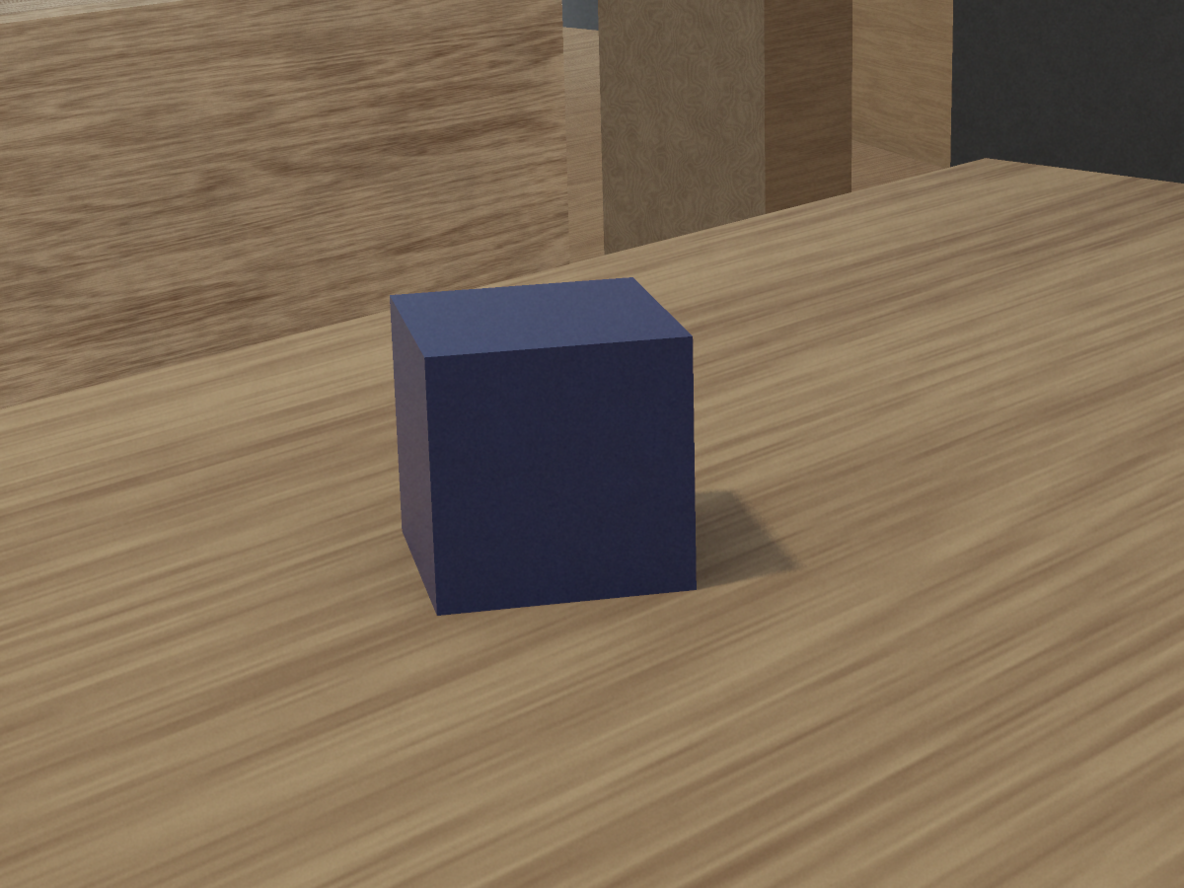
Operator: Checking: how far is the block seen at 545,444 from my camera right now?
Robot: about 33.7 cm
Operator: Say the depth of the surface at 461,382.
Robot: about 33.2 cm
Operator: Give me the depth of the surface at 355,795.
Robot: about 28.5 cm
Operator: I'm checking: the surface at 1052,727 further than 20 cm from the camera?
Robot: yep
